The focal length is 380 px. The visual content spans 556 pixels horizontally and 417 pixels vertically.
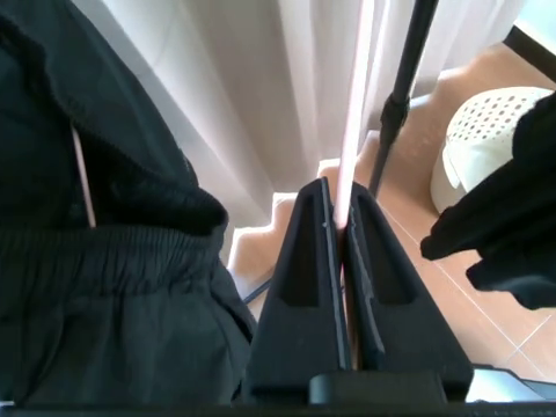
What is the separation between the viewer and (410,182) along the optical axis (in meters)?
1.237

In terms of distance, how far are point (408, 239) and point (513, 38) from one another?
84.1 centimetres

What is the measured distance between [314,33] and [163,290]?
21.79 inches

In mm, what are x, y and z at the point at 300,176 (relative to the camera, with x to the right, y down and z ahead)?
(77, -107, 1227)

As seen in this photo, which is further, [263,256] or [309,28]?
[263,256]

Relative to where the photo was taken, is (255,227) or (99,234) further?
(255,227)

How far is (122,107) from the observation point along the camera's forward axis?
1.040 ft

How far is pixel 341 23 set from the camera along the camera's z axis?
2.150ft

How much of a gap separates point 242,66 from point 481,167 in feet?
2.929

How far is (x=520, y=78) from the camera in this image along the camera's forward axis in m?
1.288

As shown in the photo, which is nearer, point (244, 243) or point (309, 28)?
point (309, 28)

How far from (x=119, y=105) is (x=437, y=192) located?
3.416 feet

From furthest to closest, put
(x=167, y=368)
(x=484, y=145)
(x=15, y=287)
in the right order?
(x=484, y=145), (x=167, y=368), (x=15, y=287)

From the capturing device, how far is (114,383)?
0.680 feet

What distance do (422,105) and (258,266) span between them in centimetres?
81.9

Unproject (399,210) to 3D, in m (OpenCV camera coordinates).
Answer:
(0.400, 0.003, 1.209)

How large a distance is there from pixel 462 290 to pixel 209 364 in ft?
3.417

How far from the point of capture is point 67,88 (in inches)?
10.59

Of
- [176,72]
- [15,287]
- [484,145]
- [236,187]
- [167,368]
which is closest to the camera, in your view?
[15,287]

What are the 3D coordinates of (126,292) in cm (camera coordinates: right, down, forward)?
(-8.4, 4.7, 21.8)

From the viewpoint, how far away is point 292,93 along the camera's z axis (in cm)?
77.8

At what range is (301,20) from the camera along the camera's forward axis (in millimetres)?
606

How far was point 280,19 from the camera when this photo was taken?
58.4cm
